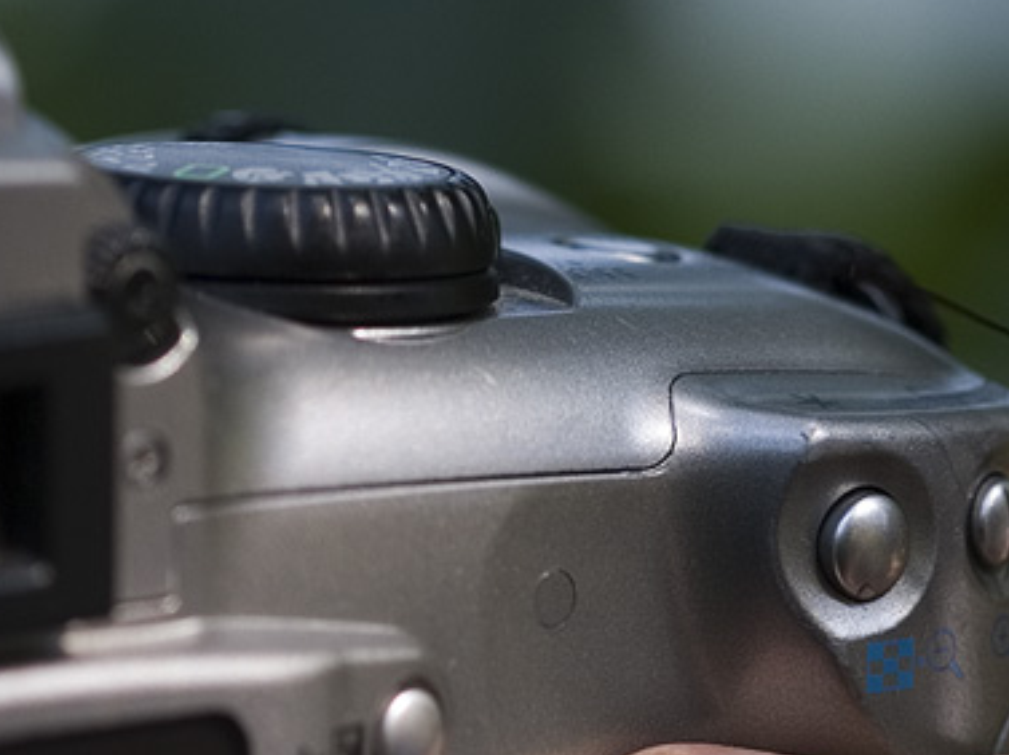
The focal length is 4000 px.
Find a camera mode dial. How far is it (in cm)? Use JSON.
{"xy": [314, 226], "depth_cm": 20.9}
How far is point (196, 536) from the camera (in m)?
0.20
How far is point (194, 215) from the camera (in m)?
0.21
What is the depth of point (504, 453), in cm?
21.2
